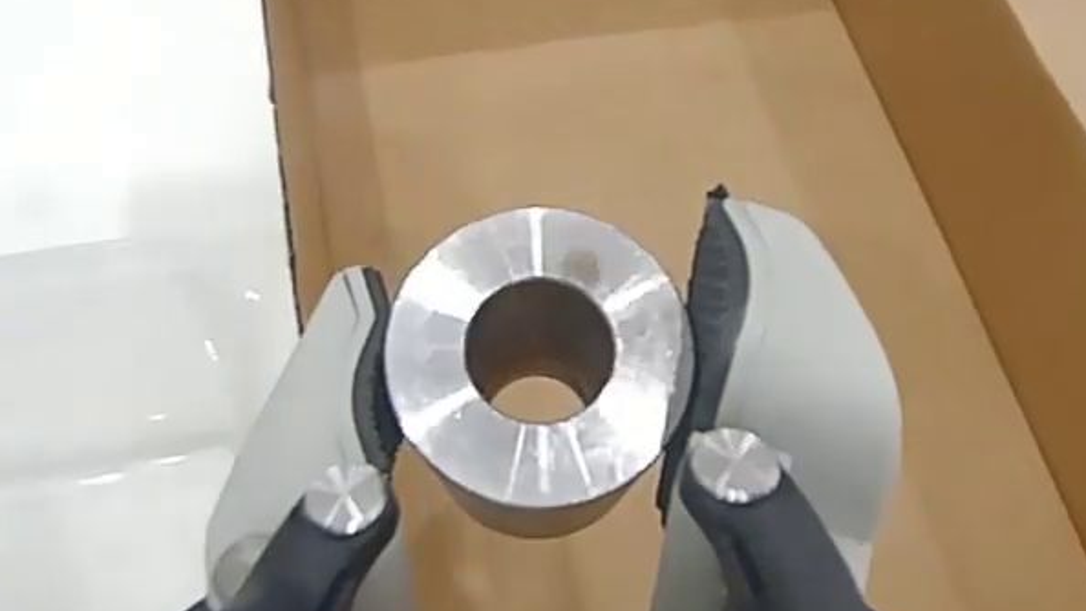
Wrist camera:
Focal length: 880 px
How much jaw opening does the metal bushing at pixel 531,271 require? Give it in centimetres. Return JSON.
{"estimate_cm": 3.9}
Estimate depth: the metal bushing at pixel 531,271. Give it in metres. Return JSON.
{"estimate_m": 0.115}
